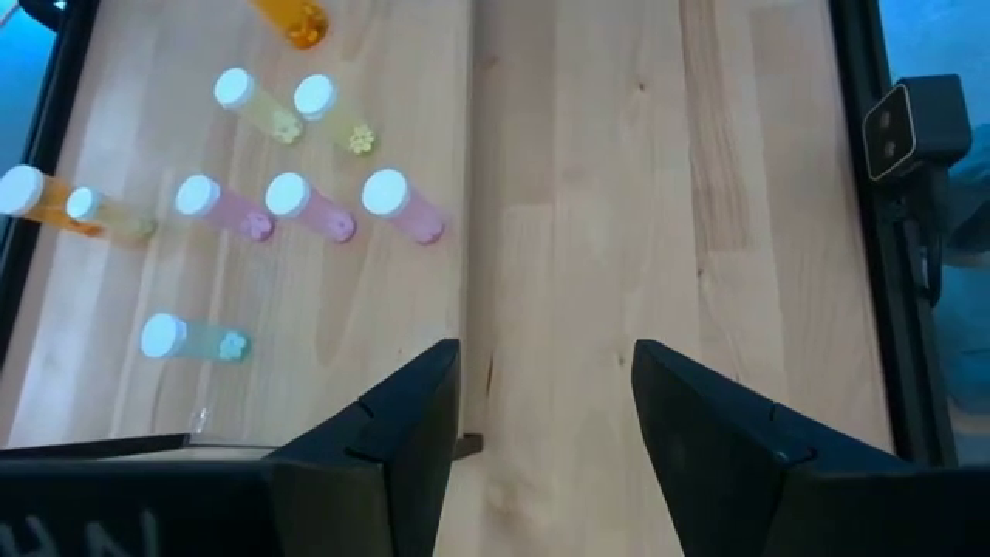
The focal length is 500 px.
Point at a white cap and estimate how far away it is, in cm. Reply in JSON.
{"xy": [163, 333], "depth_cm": 29.0}
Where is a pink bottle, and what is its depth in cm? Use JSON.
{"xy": [393, 201], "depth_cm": 27.1}
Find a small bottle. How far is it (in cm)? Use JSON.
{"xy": [242, 98], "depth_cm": 32.4}
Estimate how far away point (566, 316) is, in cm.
33.8
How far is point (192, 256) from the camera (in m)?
0.44
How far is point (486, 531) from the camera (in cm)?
31.8
